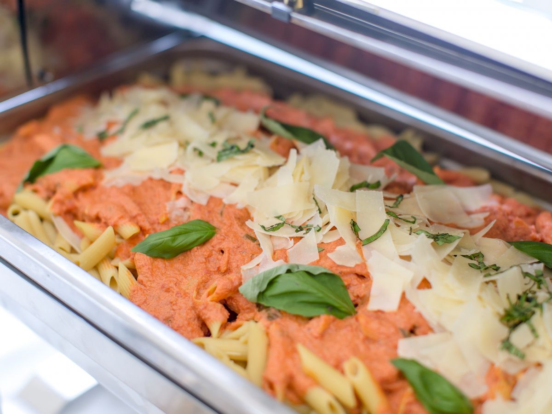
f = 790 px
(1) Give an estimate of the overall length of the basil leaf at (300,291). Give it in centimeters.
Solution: 5.9 cm
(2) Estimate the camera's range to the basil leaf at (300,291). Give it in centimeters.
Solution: 42.8 cm
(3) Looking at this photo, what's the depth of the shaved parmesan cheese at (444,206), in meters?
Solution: 0.501 m
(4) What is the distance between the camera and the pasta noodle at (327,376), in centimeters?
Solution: 39.4 cm
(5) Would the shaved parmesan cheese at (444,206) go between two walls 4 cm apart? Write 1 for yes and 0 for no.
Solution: 1
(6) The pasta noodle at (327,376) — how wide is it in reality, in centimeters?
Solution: 1.1 cm
